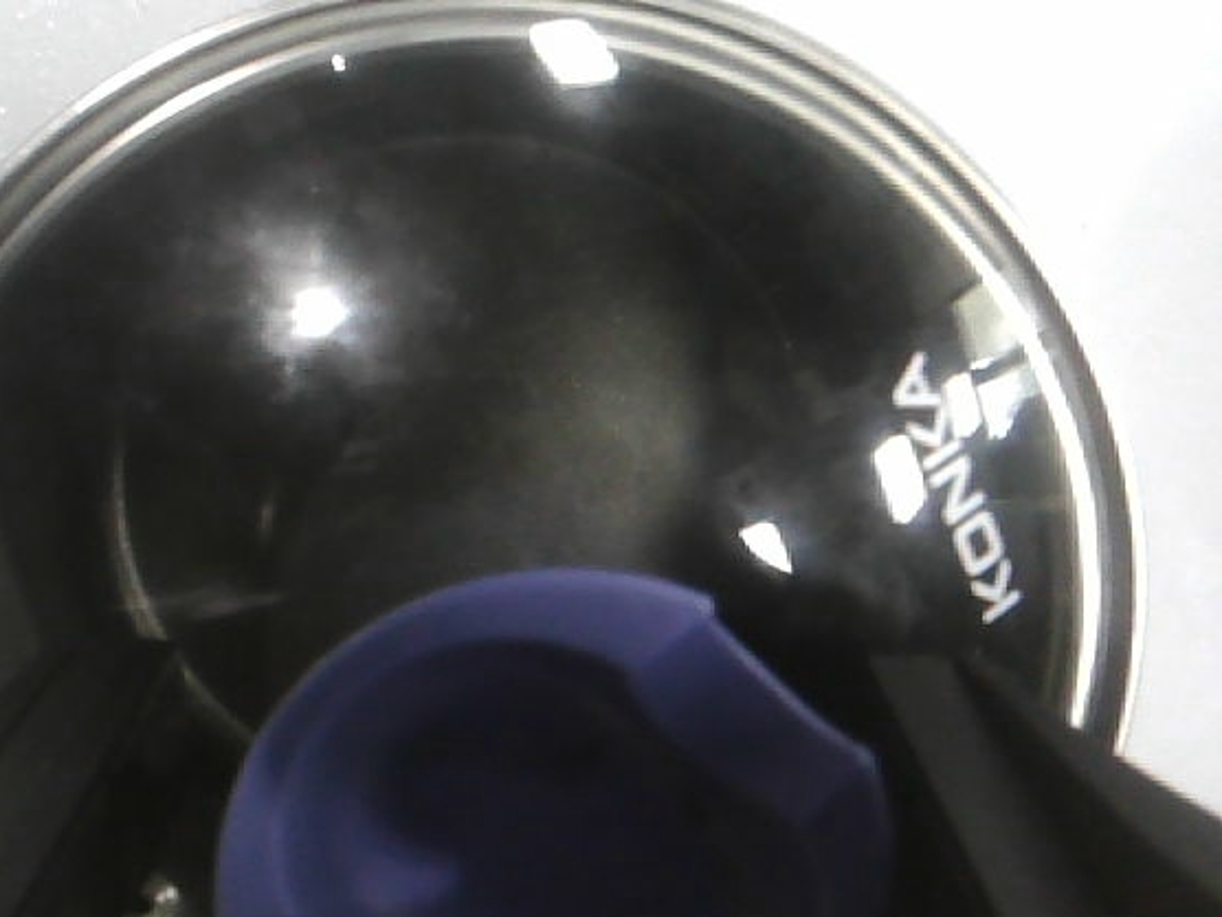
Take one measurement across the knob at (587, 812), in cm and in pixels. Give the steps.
Real size ≈ 5.8 cm
Endpoints: (227, 812), (886, 812)
Apparent size = 886 − 227 = 659 px
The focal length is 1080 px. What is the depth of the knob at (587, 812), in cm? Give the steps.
Distance from the camera = focal length × real size ÷ apparent size = 1080 × 5.8 ÷ 659 = 9.5 cm
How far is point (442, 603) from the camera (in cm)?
9.2
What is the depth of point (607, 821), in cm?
10.2
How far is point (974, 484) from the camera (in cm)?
16.1
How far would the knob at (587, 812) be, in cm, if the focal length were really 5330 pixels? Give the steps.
Distance from the camera = focal length × real size ÷ apparent size = 5330 × 5.8 ÷ 659 = 46.9 cm
